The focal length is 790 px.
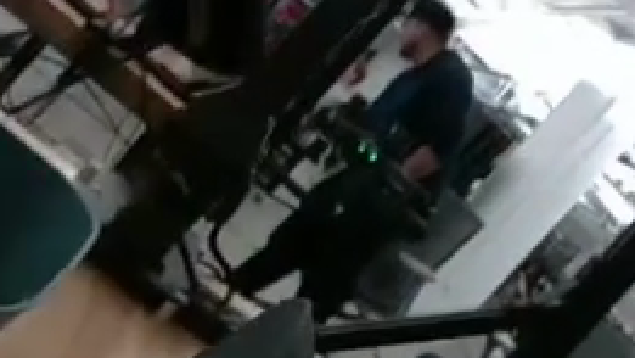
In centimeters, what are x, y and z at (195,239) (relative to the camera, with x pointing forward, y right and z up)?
(73.4, -10.7, -5.6)

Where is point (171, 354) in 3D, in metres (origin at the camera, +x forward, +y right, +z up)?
(0.652, -0.115, -0.142)

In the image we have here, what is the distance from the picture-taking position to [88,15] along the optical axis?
1.93 metres

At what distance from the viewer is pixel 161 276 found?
0.71 m

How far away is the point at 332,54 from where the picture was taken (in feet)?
2.24

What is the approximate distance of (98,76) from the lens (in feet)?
6.30

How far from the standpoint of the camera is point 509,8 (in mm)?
4990

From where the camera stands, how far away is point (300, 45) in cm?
67.8

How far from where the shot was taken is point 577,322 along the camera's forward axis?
2.460 ft

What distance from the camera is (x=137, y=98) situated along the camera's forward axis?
6.317 ft

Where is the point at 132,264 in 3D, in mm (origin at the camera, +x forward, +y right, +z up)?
(702, -156, -74)

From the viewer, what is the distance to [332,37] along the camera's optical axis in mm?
674

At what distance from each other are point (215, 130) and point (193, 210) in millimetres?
75
